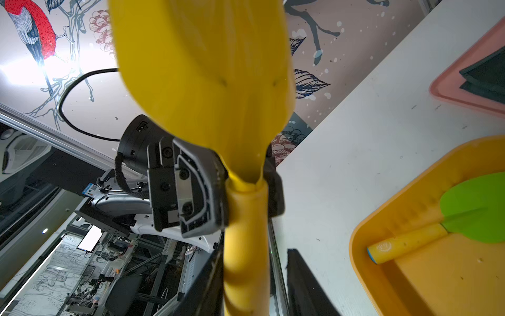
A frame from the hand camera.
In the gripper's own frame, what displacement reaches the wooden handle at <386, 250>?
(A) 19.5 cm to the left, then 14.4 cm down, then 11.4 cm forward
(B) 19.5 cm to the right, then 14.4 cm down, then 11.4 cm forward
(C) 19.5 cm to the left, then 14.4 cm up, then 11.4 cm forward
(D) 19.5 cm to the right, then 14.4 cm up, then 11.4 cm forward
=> B
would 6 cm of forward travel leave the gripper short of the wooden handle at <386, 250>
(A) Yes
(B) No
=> A
